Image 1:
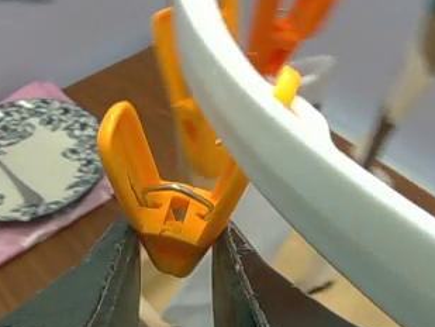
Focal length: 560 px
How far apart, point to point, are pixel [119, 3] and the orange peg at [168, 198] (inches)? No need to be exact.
30
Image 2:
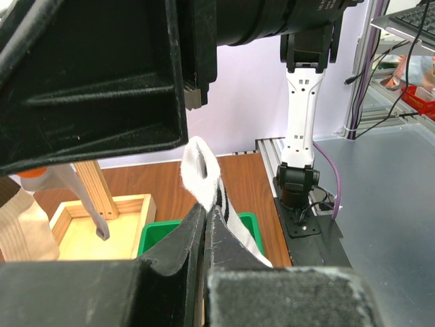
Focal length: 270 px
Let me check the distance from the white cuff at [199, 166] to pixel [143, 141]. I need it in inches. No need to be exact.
2
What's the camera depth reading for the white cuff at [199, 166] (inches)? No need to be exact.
6
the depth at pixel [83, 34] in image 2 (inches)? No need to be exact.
3
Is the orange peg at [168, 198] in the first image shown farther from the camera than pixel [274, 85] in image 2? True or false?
False
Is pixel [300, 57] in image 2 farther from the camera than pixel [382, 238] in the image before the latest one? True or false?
True
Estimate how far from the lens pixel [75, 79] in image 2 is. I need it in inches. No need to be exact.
4
